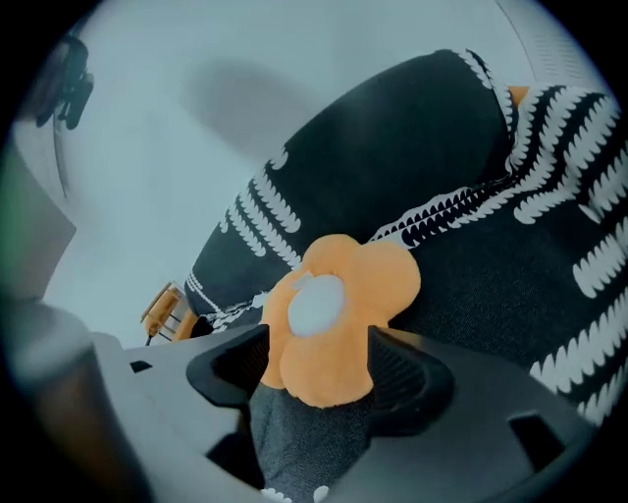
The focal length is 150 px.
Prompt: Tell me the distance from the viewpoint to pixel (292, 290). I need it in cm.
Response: 29.8

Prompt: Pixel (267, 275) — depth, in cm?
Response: 45.9

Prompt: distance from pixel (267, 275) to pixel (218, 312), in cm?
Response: 58.5

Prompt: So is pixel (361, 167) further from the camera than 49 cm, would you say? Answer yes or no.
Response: no

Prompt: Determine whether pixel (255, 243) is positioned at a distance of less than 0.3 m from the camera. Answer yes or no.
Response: no

